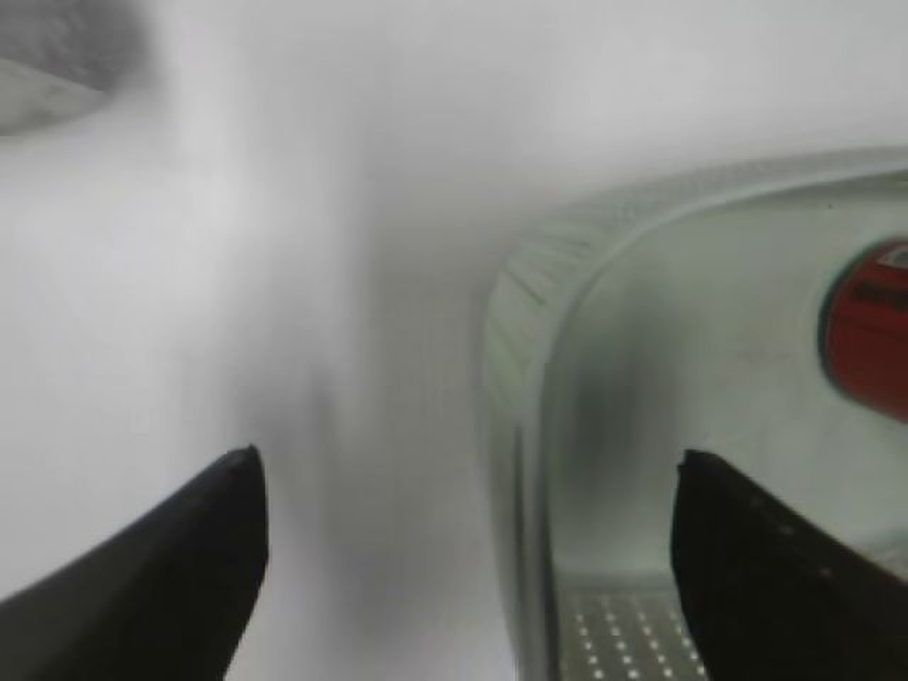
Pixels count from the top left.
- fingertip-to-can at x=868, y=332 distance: 5.1in
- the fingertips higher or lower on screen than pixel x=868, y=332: lower
